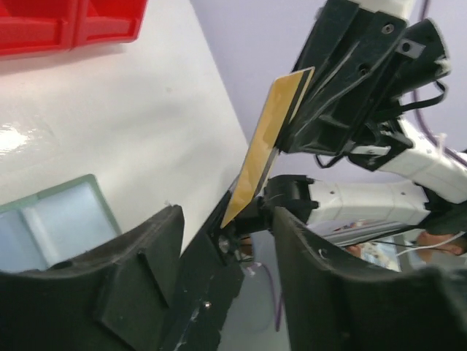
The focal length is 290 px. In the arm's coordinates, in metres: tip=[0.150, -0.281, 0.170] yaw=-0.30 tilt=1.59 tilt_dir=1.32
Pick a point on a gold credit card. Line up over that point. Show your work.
Gold credit card: pixel (265, 153)
Spot straight below the gripper: (32, 261)
Offset right in the image ~ 0.001 m
Offset up in the image ~ 0.028 m
Image right, in the arm's axes = (cos(yaw), sin(yaw)) = (cos(-0.30), sin(-0.30)) = (0.955, -0.296)
Image up, in the arm's axes = (-sin(yaw), cos(yaw)) = (0.296, 0.955)
Move = offset right * image right + offset up * image up = 0.001 * (0.955, -0.296) + 0.028 * (0.296, 0.955) = (0.009, 0.026) m
Target = tip + move = (0.150, -0.281) + (0.009, 0.026) = (0.159, -0.255) m
Distance to move = sqrt(0.009**2 + 0.026**2) = 0.028 m
Lined up already (within 0.02 m)? 0.028 >= 0.02, so no
